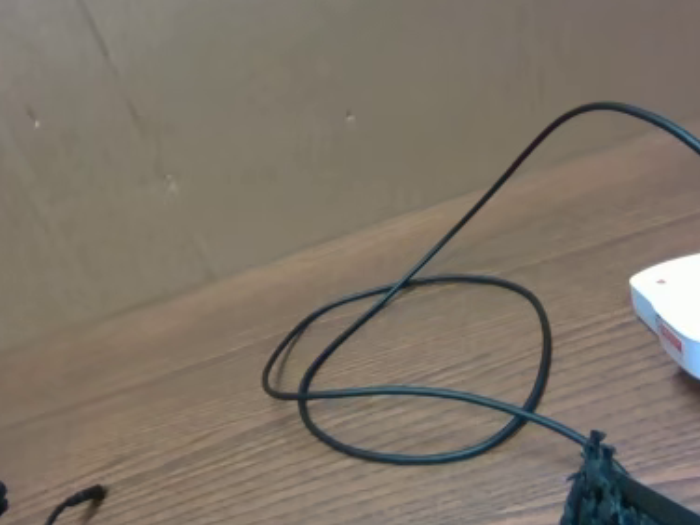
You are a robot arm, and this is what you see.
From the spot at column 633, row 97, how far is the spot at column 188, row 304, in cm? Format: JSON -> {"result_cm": 47.7}
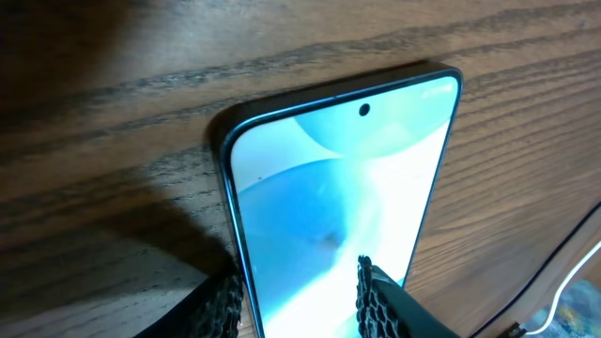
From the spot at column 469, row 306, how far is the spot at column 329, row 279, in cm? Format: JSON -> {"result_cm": 25.3}
